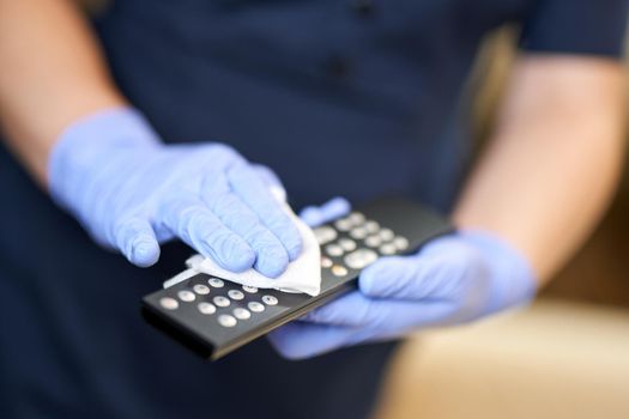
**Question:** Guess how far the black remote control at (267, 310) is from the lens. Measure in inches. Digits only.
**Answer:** 23.4

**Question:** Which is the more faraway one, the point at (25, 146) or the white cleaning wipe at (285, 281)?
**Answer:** point at (25, 146)

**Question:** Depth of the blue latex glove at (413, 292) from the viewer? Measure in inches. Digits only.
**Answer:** 26.6

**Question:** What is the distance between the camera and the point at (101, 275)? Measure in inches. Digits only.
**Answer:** 32.0

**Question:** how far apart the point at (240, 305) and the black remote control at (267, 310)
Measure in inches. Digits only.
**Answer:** 0.6

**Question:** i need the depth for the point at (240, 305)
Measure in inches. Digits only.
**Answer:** 23.4

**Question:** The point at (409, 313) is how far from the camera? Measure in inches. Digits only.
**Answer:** 27.3

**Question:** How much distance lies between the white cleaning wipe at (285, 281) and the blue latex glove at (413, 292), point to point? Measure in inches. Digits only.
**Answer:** 4.2

